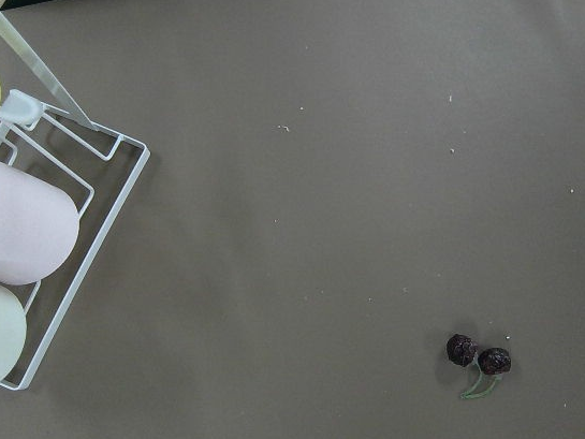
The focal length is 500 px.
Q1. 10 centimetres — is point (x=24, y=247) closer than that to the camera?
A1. No

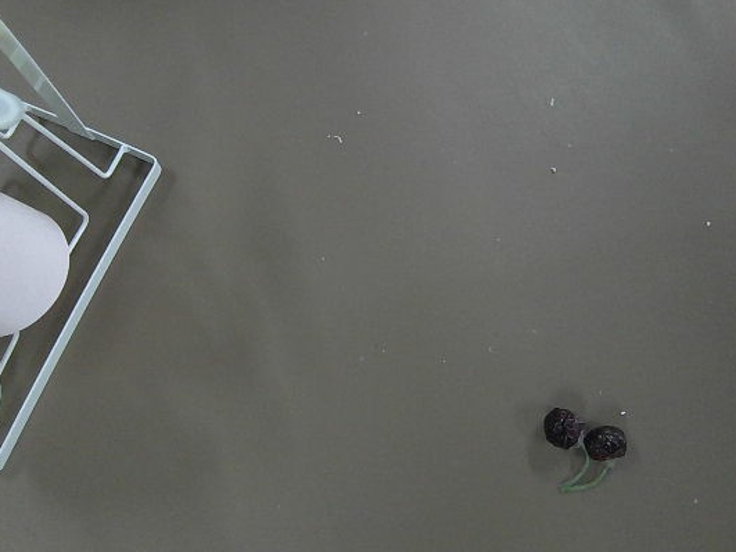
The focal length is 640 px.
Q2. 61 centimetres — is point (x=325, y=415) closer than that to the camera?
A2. Yes

